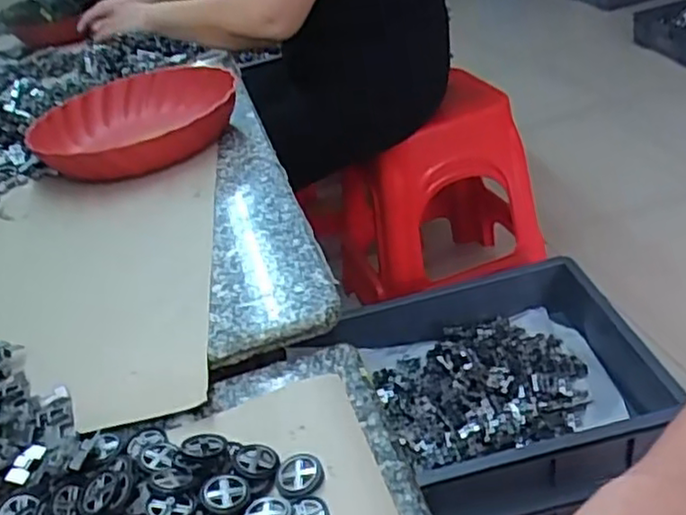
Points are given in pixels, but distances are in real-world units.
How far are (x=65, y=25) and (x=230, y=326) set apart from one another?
3.302 ft

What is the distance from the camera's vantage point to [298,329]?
490 mm

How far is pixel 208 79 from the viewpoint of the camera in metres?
0.825

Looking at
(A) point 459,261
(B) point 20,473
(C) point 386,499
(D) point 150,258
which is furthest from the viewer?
(A) point 459,261

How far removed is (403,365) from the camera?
1.271m

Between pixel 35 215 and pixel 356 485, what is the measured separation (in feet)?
1.594

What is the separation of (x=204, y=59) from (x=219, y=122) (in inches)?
15.36

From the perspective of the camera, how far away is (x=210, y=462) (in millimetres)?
408

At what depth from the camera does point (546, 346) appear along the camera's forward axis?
4.070ft

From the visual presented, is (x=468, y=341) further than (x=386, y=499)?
Yes

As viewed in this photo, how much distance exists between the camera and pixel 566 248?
171.4cm

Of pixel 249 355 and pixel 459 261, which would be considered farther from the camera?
pixel 459 261

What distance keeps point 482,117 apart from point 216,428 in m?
0.939

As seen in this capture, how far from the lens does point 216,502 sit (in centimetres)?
37.8

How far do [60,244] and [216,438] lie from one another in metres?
0.356

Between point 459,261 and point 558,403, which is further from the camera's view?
point 459,261

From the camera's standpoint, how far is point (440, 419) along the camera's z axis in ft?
3.710

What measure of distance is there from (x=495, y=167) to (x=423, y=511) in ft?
3.504

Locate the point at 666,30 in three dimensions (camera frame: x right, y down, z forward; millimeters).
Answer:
(1132, -794, 2431)

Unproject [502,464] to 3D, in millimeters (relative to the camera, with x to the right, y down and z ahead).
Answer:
(220, 285, 961)

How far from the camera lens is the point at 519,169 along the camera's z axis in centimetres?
140.8

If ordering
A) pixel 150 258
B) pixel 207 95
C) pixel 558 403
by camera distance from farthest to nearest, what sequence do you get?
1. pixel 558 403
2. pixel 207 95
3. pixel 150 258

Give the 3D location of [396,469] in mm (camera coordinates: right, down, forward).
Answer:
(30, 121, 398)
